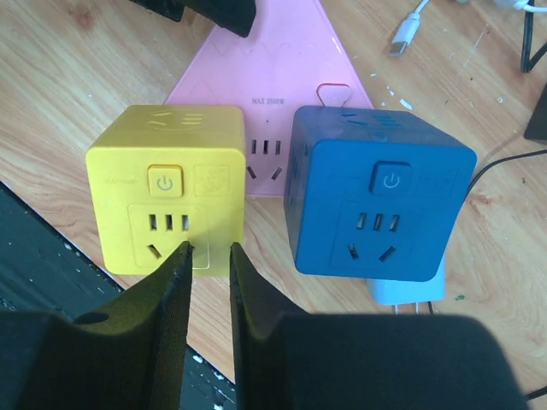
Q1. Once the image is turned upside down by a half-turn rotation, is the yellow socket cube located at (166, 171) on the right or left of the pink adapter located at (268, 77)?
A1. right

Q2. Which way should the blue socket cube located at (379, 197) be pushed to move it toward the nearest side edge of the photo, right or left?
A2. right

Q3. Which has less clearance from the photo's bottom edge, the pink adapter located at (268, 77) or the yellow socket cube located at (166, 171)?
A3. the yellow socket cube

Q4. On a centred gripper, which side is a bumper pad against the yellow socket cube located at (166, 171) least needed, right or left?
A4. right

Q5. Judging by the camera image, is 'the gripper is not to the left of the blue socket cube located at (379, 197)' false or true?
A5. false

